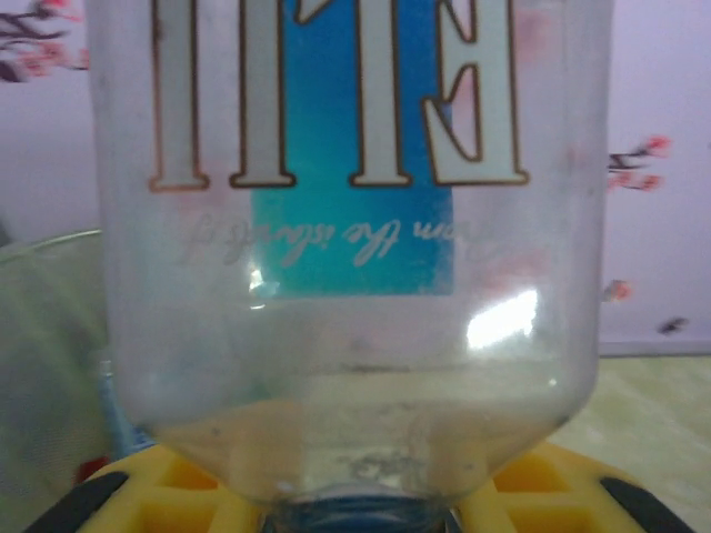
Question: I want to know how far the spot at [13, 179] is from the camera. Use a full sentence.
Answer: Relative to the camera, the spot at [13, 179] sits at a depth of 0.428 metres.

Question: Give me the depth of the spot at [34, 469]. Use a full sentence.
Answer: Looking through the camera, the spot at [34, 469] is about 0.369 metres away.

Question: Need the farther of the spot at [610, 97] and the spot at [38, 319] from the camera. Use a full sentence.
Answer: Of the spot at [610, 97] and the spot at [38, 319], the more distant from the viewpoint is the spot at [610, 97].

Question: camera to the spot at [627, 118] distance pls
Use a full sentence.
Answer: Along the camera's viewing axis, the spot at [627, 118] is 0.435 metres out.

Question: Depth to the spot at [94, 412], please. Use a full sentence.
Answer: The spot at [94, 412] lies at roughly 0.413 metres from the camera.

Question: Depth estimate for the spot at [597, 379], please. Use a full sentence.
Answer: The camera is separated from the spot at [597, 379] by 0.610 metres.

